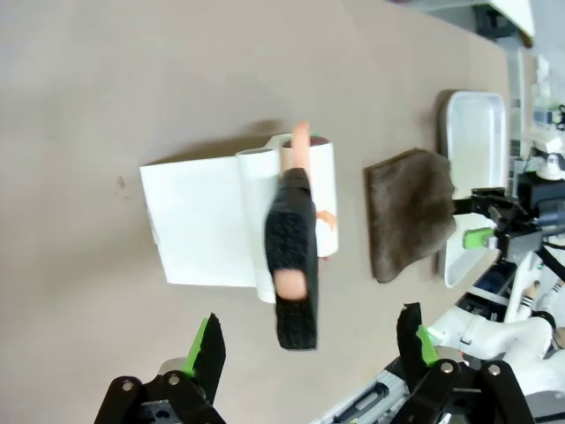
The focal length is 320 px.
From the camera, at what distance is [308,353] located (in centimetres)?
39.4

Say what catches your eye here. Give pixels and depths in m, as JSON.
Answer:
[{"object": "handle", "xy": [294, 265], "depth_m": 0.143}]

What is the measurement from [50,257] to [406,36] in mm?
482

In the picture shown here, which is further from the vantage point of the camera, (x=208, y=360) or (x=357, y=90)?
(x=357, y=90)

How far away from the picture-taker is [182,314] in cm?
28.0

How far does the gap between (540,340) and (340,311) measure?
0.679m

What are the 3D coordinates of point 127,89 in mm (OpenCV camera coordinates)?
(-118, -96, 210)

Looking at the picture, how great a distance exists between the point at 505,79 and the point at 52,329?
38.30 inches

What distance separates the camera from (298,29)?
0.922ft

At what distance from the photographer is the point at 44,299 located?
203 millimetres

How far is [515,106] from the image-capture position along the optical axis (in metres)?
1.355

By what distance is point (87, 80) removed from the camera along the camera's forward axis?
0.191m

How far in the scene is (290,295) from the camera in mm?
148

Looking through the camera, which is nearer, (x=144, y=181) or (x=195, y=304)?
(x=144, y=181)

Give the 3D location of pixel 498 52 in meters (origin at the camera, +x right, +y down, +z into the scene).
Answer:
(0.527, -0.402, 0.584)

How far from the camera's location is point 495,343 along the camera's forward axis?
68.2 centimetres

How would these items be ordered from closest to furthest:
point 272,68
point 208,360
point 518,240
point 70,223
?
1. point 208,360
2. point 70,223
3. point 272,68
4. point 518,240

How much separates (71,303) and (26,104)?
0.525 feet
